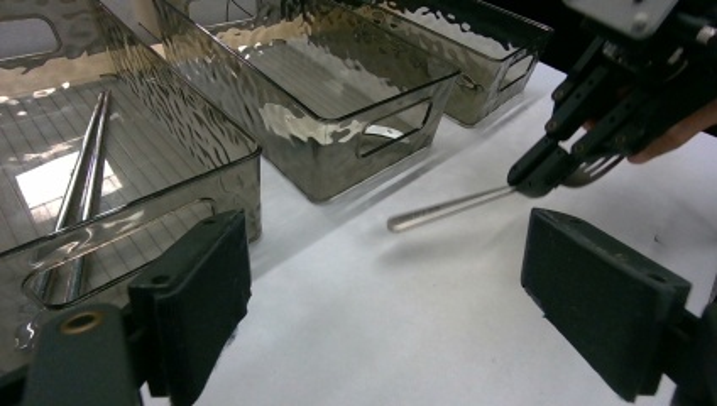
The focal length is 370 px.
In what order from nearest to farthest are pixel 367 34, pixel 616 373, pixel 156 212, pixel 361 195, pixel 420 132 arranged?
pixel 616 373
pixel 156 212
pixel 361 195
pixel 420 132
pixel 367 34

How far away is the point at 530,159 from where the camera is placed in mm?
253

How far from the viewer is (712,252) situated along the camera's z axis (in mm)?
311

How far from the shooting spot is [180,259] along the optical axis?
72 mm

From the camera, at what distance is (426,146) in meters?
0.358

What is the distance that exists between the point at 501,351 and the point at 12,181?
34.3 cm

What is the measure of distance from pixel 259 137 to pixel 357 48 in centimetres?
16.1

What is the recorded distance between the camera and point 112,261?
22.1 centimetres

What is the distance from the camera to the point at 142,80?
301 millimetres

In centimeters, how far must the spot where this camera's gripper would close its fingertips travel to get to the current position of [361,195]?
18.4

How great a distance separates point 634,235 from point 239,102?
35.2 centimetres

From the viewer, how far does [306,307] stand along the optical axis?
8.76 inches

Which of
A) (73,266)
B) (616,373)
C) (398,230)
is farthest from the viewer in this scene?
(398,230)

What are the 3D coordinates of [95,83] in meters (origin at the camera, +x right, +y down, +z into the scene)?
(-0.249, -0.113, 0.345)

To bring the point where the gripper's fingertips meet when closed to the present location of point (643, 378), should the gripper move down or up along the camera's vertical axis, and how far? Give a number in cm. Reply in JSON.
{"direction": "down", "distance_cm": 2.4}

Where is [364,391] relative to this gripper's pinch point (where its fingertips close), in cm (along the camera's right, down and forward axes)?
(-0.6, 9.2, 8.0)

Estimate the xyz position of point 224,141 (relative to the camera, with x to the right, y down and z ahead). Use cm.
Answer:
(-8.6, -4.0, 23.4)

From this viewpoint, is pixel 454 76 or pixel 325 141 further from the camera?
pixel 454 76

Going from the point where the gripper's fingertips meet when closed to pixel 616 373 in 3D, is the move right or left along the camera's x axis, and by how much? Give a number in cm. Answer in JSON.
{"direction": "right", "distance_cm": 4.0}

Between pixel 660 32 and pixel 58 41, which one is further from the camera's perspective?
pixel 58 41

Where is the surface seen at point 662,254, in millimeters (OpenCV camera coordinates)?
(250, 42, 300)

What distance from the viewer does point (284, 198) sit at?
0.281 meters

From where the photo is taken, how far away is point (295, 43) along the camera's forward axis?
45.6 centimetres

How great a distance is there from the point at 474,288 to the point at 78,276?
242mm

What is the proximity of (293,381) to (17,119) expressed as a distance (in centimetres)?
31.0

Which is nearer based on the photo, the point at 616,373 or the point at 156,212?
the point at 616,373

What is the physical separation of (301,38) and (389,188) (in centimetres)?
25.1
